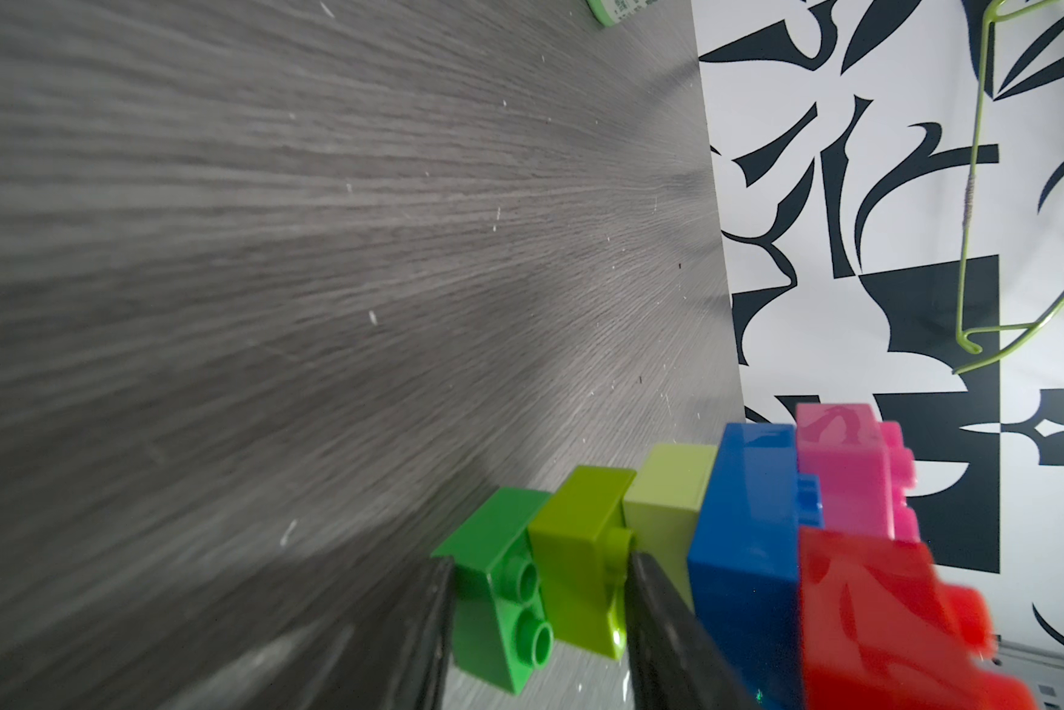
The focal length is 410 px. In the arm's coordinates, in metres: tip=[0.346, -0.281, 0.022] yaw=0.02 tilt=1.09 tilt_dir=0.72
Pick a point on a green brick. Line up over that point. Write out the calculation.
Green brick: at (498, 599)
Spot straight below the gripper: (525, 581)
Gap right in the image ≈ -0.018 m
Gap up in the image ≈ 0.004 m
Image right, in the arm's axes = (cos(yaw), sin(yaw)) = (cos(0.02), sin(0.02)) = (1.000, 0.020)
Image up, in the arm's axes = (-sin(yaw), cos(yaw)) = (-0.020, 1.000)
Move = gap right * image right + gap up * image up = -0.018 * (1.000, 0.020) + 0.004 * (-0.020, 1.000) = (-0.018, 0.004) m
Goal = tip + move = (0.346, -0.281) + (-0.018, 0.004) = (0.328, -0.277) m
Length of the move = sqrt((-0.018)^2 + 0.004^2) = 0.018 m
Lined up to begin with (within 0.02 m)? 0.018 < 0.02, so yes
